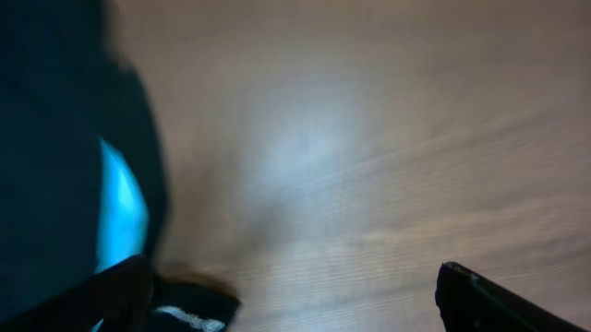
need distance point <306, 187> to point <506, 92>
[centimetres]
approx. 33.9 centimetres
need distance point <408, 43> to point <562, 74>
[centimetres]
approx. 25.6 centimetres
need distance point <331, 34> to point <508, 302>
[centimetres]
approx. 42.1 centimetres
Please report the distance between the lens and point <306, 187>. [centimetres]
approx. 39.3 centimetres
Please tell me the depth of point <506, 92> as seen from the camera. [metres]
approx. 0.448 metres
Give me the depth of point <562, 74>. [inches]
approx. 18.3 inches
